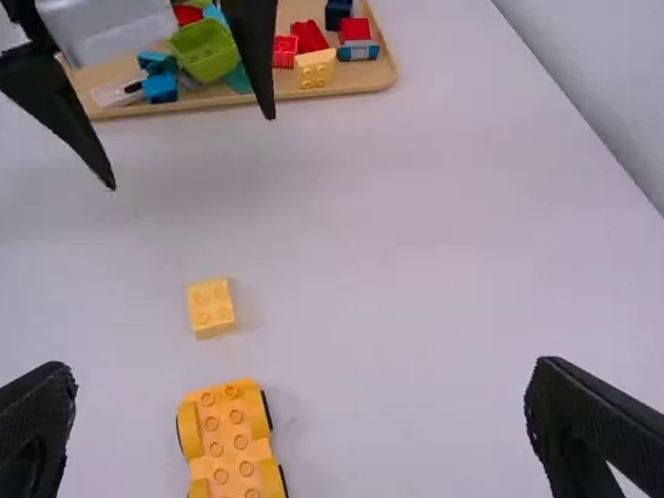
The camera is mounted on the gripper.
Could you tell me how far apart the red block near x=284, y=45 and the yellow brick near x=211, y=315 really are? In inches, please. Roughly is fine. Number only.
13
